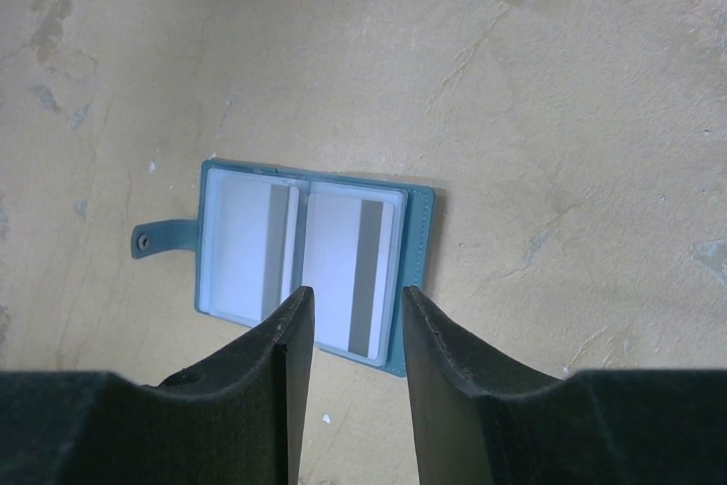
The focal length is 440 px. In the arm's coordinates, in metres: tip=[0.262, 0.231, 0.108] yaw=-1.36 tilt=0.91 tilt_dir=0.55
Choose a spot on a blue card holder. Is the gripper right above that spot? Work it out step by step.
Blue card holder: at (295, 227)
Spot straight below the gripper: (424, 270)
Error right in the picture: about -0.077 m
Error up in the picture: about 0.023 m
Picture right, in the arm's axes = (cos(yaw), sin(yaw)) = (cos(-1.36), sin(-1.36)) = (0.209, -0.978)
Picture up, in the arm's axes = (-sin(yaw), cos(yaw)) = (0.978, 0.209)
Move = error right * picture right + error up * picture up = -0.077 * (0.209, -0.978) + 0.023 * (0.978, 0.209) = (0.006, 0.080) m
Target = tip + move = (0.262, 0.231) + (0.006, 0.080) = (0.268, 0.311) m
Distance to move = sqrt(0.006^2 + 0.080^2) = 0.080 m
Lined up (within 0.02 m)? 0.080 >= 0.02, so no
